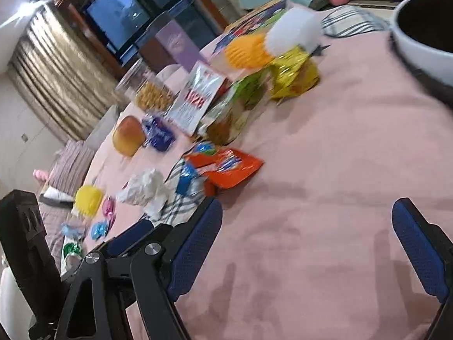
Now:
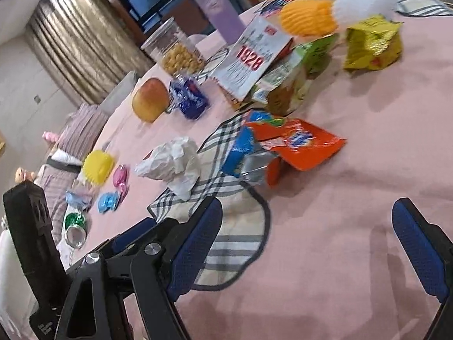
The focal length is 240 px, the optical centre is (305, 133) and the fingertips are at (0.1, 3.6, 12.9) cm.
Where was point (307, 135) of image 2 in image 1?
[236, 159]
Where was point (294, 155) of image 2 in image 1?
[221, 177]
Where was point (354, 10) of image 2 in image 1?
[282, 42]
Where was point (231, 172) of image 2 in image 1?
[185, 194]
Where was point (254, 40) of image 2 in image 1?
[196, 83]
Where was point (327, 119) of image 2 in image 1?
[255, 144]
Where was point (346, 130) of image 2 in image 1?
[264, 153]
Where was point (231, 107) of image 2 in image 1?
[189, 140]
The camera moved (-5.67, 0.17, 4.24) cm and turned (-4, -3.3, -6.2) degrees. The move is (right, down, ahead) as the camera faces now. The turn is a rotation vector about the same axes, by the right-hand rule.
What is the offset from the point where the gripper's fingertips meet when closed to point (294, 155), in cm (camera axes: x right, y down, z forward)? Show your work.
In image 1: (221, 177)
Lens distortion: too large to triangulate
Depth ≈ 16.0 cm
Right of the camera = (x - centre x) * depth / focal length = (294 - 305) * 16.0 / 240 = -0.7 cm
Down from the camera = (y - centre y) * depth / focal length = (155 - 133) * 16.0 / 240 = 1.5 cm
From the fingertips = (right, down, depth) - fingertips = (-0.7, 1.5, 16.0) - (0.1, 3.6, 12.9) = (-0.8, -2.1, 3.1) cm
Between the fingers? no
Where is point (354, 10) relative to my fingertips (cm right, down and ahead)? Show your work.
In image 1: (282, 42)
Lens distortion: too large to triangulate
Depth ≈ 24.8 cm
Right of the camera ≈ 5.6 cm
Down from the camera ≈ -14.3 cm
From the fingertips = (right, down, depth) - fingertips = (5.6, -14.3, 24.8) - (0.1, 3.6, 12.9) = (5.5, -17.9, 11.9) cm
Between the fingers? no
